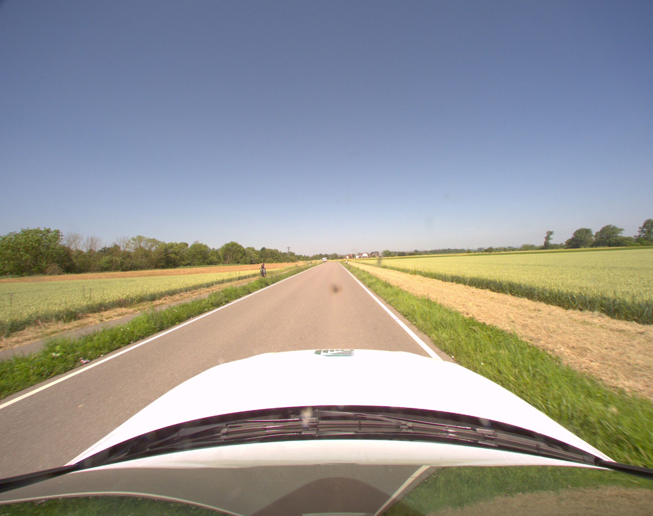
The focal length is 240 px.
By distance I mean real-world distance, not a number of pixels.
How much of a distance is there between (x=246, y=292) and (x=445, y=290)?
1012cm

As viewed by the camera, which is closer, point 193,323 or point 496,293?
point 193,323

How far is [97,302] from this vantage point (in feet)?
32.4

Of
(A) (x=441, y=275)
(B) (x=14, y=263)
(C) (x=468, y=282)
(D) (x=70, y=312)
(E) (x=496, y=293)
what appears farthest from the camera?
(B) (x=14, y=263)

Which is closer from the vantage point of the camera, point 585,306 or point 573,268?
point 585,306

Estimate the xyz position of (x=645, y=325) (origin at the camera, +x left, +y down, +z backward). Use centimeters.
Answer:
(-779, 168, -605)

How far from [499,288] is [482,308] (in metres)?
4.83

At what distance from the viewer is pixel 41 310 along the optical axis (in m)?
8.43

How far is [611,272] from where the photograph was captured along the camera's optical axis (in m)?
14.8

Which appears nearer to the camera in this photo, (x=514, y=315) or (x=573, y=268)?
(x=514, y=315)

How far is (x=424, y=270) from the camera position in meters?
22.0

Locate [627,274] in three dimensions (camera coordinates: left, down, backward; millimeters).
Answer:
(-16763, 984, -13820)

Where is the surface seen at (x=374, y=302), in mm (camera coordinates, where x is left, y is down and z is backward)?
(-1453, 1524, -8184)

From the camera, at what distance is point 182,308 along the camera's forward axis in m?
7.11

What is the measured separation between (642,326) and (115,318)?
15757mm

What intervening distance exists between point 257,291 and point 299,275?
1101 centimetres

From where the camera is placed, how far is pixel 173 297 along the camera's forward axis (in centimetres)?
1326

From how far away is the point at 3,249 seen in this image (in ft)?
215

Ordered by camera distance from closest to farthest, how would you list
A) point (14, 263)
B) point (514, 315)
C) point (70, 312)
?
point (514, 315) < point (70, 312) < point (14, 263)

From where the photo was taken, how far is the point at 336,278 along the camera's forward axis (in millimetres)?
17996

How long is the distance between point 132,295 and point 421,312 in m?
13.2

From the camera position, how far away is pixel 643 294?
721 cm

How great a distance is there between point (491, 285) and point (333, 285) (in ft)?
27.0
